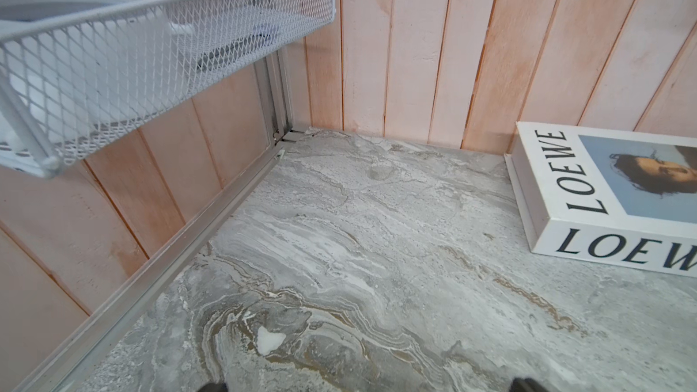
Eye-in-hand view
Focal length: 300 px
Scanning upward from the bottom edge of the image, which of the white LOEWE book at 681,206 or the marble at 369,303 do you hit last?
the white LOEWE book
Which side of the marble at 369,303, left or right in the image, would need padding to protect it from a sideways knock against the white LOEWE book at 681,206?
right
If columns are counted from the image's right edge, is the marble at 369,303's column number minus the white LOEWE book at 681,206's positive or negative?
positive
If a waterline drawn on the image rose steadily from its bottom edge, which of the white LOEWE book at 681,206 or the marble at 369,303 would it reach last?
the white LOEWE book
